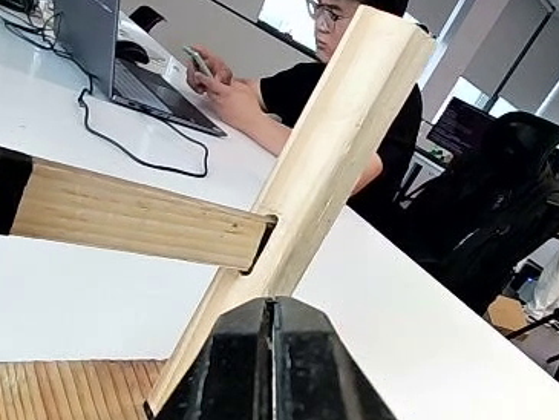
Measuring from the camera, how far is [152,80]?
0.996 metres

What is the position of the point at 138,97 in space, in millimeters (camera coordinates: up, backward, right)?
(188, -820, -241)

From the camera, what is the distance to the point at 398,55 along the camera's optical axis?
19.2 centimetres

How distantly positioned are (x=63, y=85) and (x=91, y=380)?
59.8cm

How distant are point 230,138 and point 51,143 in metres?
0.448

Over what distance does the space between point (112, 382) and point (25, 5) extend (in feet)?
3.235

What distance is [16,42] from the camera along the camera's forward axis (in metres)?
0.791

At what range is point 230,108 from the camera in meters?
1.025

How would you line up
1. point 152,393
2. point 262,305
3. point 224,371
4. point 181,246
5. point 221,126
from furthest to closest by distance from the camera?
point 221,126
point 152,393
point 181,246
point 262,305
point 224,371

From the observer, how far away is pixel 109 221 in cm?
15.8

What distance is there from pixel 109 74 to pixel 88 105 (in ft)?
0.322

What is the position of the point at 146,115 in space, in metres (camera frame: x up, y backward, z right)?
(0.153, -0.792, -0.221)

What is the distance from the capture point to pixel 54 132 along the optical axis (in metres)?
0.548

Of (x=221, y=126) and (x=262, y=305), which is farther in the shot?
(x=221, y=126)

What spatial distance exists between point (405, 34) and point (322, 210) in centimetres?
7.3

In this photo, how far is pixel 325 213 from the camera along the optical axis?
0.200 m

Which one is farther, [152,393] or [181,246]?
[152,393]

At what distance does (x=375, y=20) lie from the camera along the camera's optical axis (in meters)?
0.202

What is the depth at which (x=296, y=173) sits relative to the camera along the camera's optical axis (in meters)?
0.203

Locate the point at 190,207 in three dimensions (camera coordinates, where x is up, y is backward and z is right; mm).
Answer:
(1, -177, -34)

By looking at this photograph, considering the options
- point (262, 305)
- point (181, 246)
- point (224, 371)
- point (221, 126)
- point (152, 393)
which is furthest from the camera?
point (221, 126)
